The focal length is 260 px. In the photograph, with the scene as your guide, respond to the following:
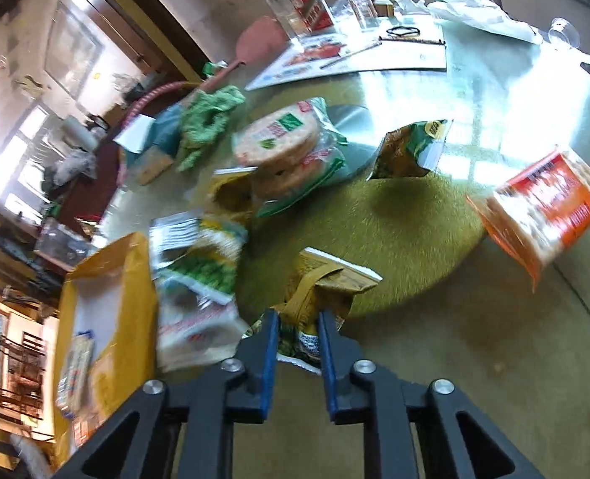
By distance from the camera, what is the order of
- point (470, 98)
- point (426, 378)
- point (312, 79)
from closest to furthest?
point (426, 378)
point (470, 98)
point (312, 79)

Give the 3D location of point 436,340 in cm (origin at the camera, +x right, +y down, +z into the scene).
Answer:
(8.8, 6.1, 13.4)

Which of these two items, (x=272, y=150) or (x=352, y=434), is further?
(x=272, y=150)

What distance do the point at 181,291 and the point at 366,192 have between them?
0.15 metres

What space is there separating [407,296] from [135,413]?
147 millimetres

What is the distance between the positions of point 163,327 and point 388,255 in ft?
0.51

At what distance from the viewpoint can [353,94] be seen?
0.26 m

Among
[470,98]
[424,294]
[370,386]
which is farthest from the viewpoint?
[470,98]

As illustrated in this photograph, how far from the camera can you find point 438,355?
0.13 meters

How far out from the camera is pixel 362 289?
11.8 cm

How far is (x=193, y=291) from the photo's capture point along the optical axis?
0.525 feet

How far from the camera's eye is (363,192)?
7.45 inches

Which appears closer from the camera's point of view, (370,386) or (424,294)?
(370,386)

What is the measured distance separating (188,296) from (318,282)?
0.305 feet

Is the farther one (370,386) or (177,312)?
(177,312)

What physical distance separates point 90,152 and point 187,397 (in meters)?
1.41

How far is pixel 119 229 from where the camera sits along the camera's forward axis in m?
0.36

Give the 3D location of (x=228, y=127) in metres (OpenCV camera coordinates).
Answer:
(-0.095, -0.162, 0.339)

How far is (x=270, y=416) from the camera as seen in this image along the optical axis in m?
0.15

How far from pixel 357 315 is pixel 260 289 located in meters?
0.07

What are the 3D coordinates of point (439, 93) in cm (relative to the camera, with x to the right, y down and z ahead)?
(14.9, -15.3, 20.5)

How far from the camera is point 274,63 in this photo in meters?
0.42

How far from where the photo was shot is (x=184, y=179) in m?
0.32
